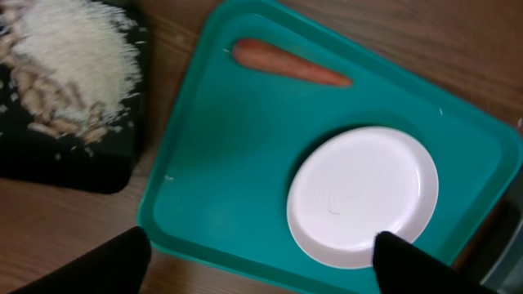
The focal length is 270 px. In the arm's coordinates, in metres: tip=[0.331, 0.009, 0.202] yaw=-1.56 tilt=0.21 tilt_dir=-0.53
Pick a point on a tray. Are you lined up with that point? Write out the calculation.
Tray: at (253, 118)
Where the gripper would land: (241, 126)
Error right in the picture ≈ 0.013 m
Error up in the picture ≈ 0.009 m
Picture right, in the arm's axes = (cos(yaw), sin(yaw)) = (cos(-1.56), sin(-1.56)) = (0.011, -1.000)
Picture up, in the arm's axes = (-sin(yaw), cos(yaw)) = (1.000, 0.011)
Move = error right × picture right + error up × picture up = 0.013 × (0.011, -1.000) + 0.009 × (1.000, 0.011) = (0.009, -0.013) m
Goal = tip + move = (0.331, 0.009) + (0.009, -0.013) = (0.340, -0.004) m
Length of the move = √(0.009² + (-0.013)²) = 0.016 m
Lined up (within 0.02 m)? 0.016 < 0.02, so yes
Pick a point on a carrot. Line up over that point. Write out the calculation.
Carrot: at (258, 55)
Where the gripper would land: (241, 126)
Error right in the picture ≈ 0.017 m
Error up in the picture ≈ 0.074 m
Picture right, in the arm's axes = (cos(yaw), sin(yaw)) = (cos(-1.56), sin(-1.56)) = (0.011, -1.000)
Picture up, in the arm's axes = (-sin(yaw), cos(yaw)) = (1.000, 0.011)
Move = error right × picture right + error up × picture up = 0.017 × (0.011, -1.000) + 0.074 × (1.000, 0.011) = (0.074, -0.016) m
Goal = tip + move = (0.331, 0.009) + (0.074, -0.016) = (0.405, -0.007) m
Length of the move = √(0.074² + (-0.016)²) = 0.076 m
Lined up before moving (within 0.02 m)? 0.076 ≥ 0.02, so no
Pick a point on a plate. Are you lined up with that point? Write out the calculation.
Plate: at (365, 186)
Where the gripper would land: (241, 126)
Error right in the picture ≈ 0.153 m
Error up in the picture ≈ -0.078 m
Picture right, in the arm's axes = (cos(yaw), sin(yaw)) = (cos(-1.56), sin(-1.56)) = (0.011, -1.000)
Picture up, in the arm's axes = (-sin(yaw), cos(yaw)) = (1.000, 0.011)
Move = error right × picture right + error up × picture up = 0.153 × (0.011, -1.000) + (-0.078) × (1.000, 0.011) = (-0.076, -0.154) m
Goal = tip + move = (0.331, 0.009) + (-0.076, -0.154) = (0.255, -0.145) m
Length of the move = √((-0.076)² + (-0.154)²) = 0.172 m
Lined up (within 0.02 m)? 0.172 ≥ 0.02, so no
